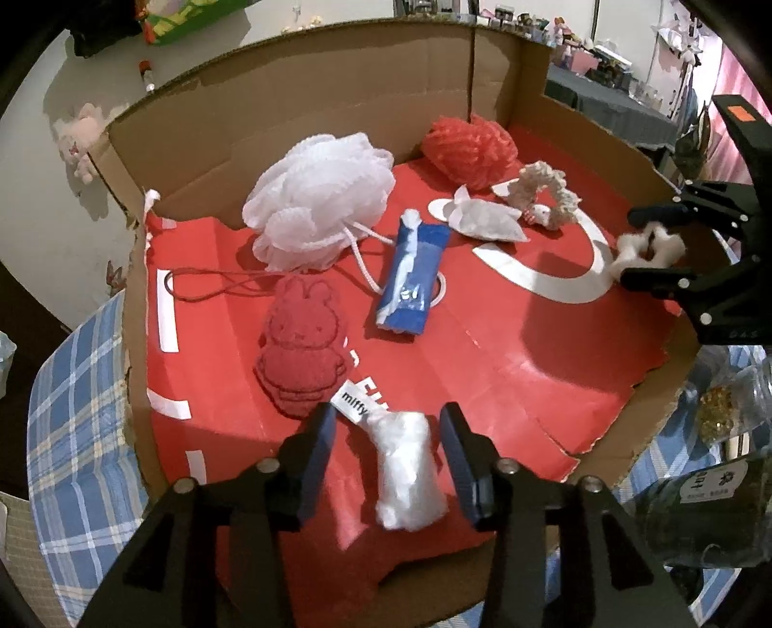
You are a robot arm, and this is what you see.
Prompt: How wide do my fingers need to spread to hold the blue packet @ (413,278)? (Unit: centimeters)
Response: About 2.7 cm.

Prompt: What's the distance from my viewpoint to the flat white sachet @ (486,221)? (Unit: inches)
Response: About 7.2 in.

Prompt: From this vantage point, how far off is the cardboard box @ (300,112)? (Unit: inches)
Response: About 6.2 in.

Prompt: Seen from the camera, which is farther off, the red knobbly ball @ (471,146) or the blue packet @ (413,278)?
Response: The red knobbly ball.

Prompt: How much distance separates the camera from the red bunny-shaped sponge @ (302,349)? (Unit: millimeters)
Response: About 124 mm.

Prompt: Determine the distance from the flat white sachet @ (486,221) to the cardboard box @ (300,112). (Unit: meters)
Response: About 0.152 m.

